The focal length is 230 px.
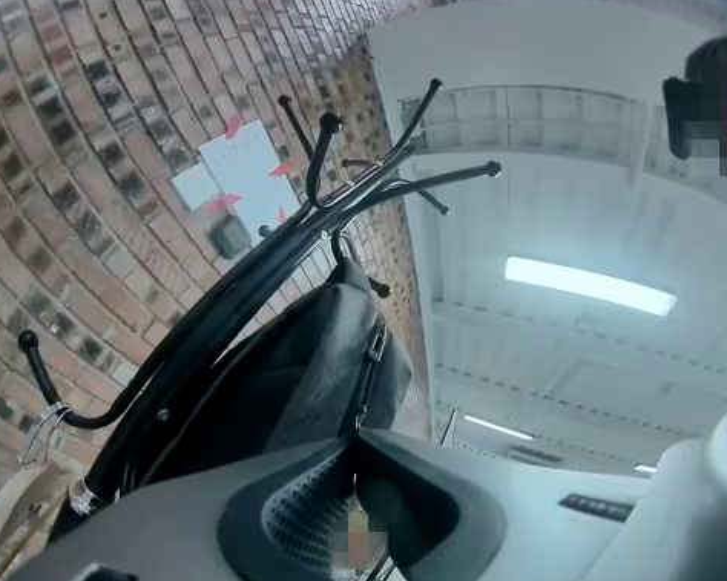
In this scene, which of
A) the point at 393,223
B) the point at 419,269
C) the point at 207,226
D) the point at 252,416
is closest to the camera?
the point at 252,416

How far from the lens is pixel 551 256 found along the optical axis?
1.51 m

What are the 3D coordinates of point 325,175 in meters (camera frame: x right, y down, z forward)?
(-0.133, -0.427, 0.820)

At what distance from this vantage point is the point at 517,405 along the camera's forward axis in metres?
2.88

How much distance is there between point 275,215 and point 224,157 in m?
0.22

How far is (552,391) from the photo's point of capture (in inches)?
93.25

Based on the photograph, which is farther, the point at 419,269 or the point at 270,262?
the point at 419,269

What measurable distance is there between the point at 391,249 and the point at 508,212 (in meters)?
0.94

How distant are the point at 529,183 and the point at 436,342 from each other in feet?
7.10

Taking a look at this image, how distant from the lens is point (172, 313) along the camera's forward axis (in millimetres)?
451

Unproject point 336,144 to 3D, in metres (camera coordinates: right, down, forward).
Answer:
(-0.097, -0.567, 0.838)

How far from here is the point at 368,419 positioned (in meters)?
0.13

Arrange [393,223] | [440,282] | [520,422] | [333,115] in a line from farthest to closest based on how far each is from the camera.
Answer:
[520,422]
[440,282]
[393,223]
[333,115]

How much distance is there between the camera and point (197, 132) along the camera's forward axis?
429 mm

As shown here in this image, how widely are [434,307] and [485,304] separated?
1.774ft

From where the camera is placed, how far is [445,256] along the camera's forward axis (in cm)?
204.2

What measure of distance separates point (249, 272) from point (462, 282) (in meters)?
2.18

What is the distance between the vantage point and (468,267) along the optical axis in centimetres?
199.3

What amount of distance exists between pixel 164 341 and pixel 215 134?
0.56 metres

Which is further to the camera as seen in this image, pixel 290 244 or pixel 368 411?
pixel 290 244

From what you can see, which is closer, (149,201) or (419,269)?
(149,201)

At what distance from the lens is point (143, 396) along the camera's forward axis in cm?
13.2

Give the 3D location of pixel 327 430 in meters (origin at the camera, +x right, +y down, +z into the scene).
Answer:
(-0.020, 0.078, 0.115)
